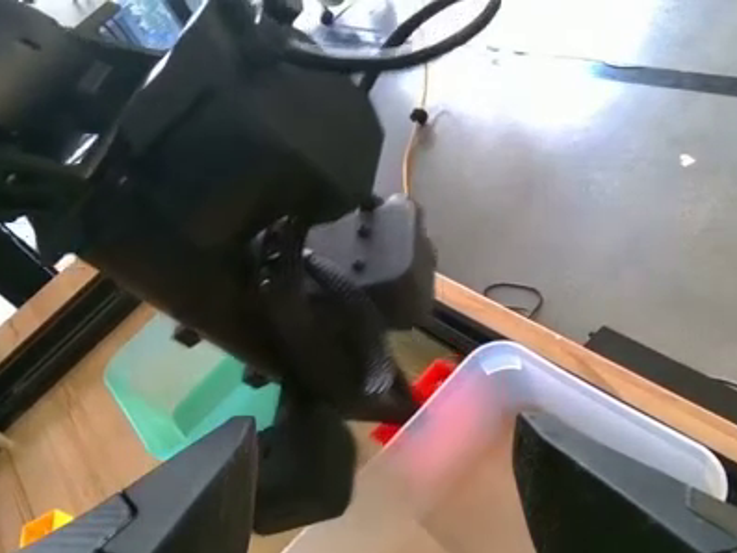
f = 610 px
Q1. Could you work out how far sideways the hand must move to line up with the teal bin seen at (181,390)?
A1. I'd say 13.5cm to the left.

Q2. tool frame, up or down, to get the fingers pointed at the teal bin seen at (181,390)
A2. It's down in the gripper's frame.

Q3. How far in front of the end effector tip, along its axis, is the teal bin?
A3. It's 34.3cm.

